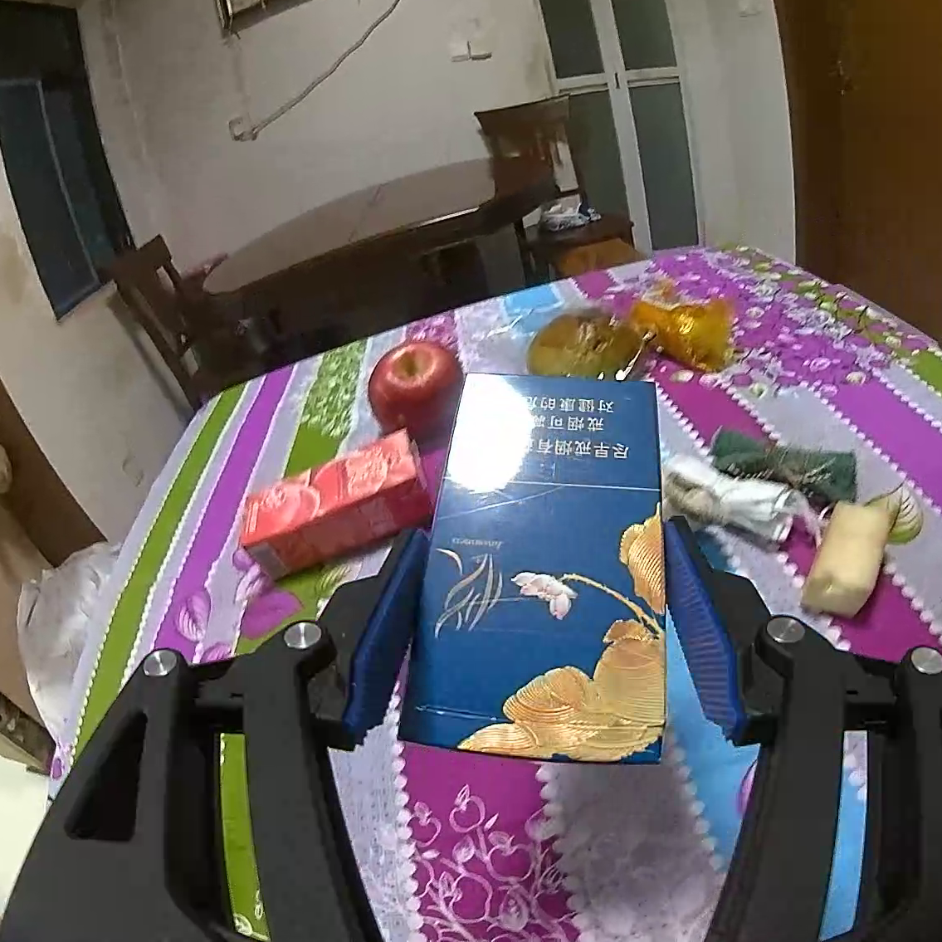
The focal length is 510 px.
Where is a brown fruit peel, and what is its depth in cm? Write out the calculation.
Position in the image: (583, 345)
Opposite edges: (530, 343), (641, 343)
Apparent span = 641 - 530 = 111 px
Physical span ≈ 9.1 cm
Distance from the camera = focal length · physical span / apparent span = 510 · 9.1 / 111 = 41.8 cm
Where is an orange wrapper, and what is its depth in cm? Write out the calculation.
Position in the image: (687, 333)
Opposite edges: (636, 330), (731, 337)
Apparent span = √((731 - 636)² + (337 - 330)²) = 95 px
Physical span ≈ 8.0 cm
Distance from the camera = focal length · physical span / apparent span = 510 · 8.0 / 95 = 42.9 cm
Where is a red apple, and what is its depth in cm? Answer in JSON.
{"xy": [413, 378], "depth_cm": 37.1}
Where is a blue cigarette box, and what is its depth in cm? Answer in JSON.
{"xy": [550, 569], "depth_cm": 10.8}
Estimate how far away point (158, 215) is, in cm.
172.2
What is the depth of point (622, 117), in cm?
215.5
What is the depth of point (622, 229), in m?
1.852
